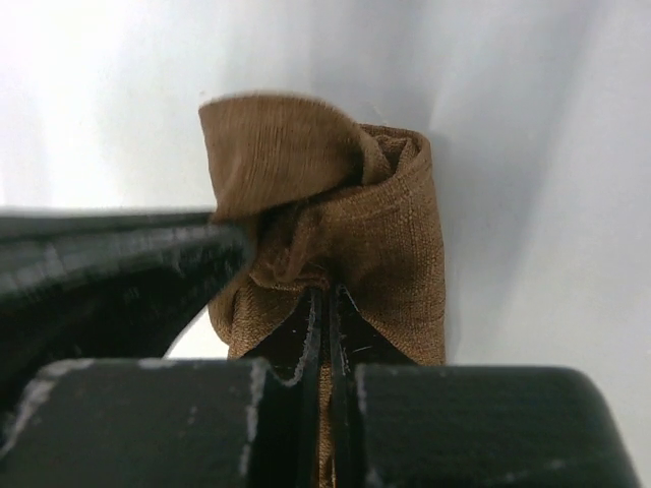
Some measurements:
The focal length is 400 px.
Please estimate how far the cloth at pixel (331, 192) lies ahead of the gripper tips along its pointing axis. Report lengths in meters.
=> 0.011 meters
